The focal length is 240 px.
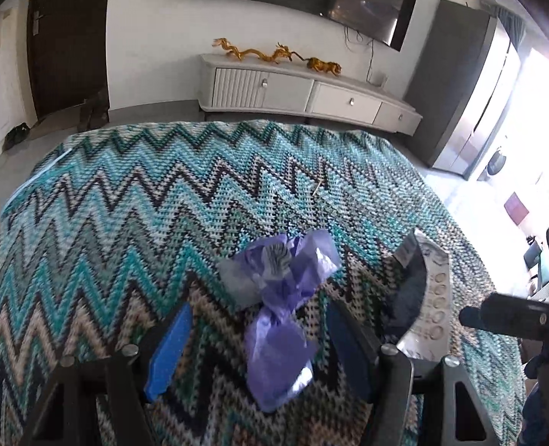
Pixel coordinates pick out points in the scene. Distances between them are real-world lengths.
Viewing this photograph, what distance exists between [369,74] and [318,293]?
204.3cm

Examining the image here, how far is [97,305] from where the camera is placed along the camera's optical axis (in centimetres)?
11.5

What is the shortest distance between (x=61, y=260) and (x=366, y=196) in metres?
0.31

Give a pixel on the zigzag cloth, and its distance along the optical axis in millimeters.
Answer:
[148,197], 188 millimeters

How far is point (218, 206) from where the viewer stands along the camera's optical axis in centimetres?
20.1

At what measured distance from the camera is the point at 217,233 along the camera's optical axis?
18.1cm

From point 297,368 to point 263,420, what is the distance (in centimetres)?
4.8

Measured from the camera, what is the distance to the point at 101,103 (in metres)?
1.14

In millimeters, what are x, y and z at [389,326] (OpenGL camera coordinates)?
(90, -77, -151)

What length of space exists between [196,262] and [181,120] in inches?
51.63

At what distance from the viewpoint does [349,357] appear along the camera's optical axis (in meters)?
0.08

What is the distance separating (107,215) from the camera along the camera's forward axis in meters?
0.16

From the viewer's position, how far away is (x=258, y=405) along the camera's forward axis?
10.4 centimetres

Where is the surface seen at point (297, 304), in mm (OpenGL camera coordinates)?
(13, -45, -124)

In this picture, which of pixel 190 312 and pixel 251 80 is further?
pixel 251 80

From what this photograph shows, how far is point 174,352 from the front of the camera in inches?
3.10

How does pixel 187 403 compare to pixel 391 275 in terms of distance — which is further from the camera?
pixel 391 275
